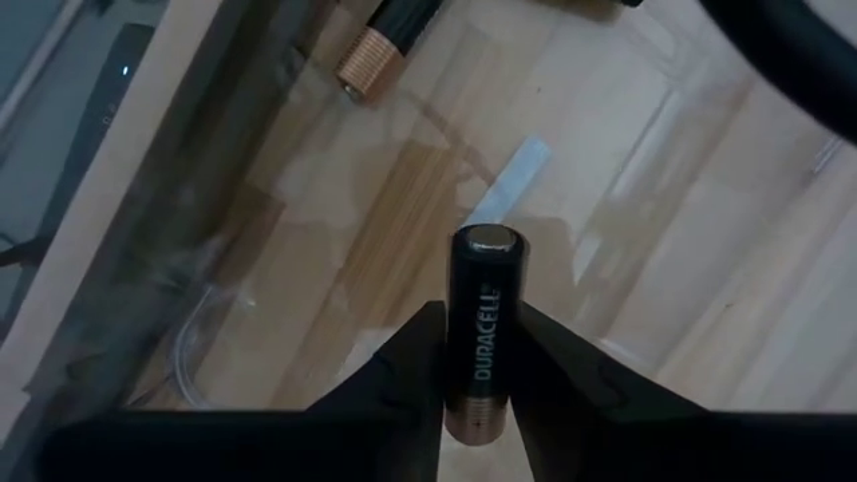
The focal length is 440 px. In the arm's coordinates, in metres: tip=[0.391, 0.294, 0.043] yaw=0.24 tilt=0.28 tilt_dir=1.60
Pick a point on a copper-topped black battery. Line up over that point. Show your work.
Copper-topped black battery: at (489, 248)
Where the gripper would land: (471, 320)
Error right in the image ≈ -0.002 m
Error up in the image ≈ 0.021 m
Image right, in the arm's axes = (cos(yaw), sin(yaw)) = (cos(0.24), sin(0.24)) = (0.971, 0.238)
Image up, in the arm's axes = (-sin(yaw), cos(yaw)) = (-0.238, 0.971)
Move = error right · image right + error up · image up = -0.002 · (0.971, 0.238) + 0.021 · (-0.238, 0.971) = (-0.007, 0.020) m
Target = tip + move = (0.391, 0.294) + (-0.007, 0.020) = (0.384, 0.314) m
Distance to move = √((-0.007)² + 0.020²) = 0.021 m
Already lined up (within 0.02 m)? 0.021 ≥ 0.02, so no
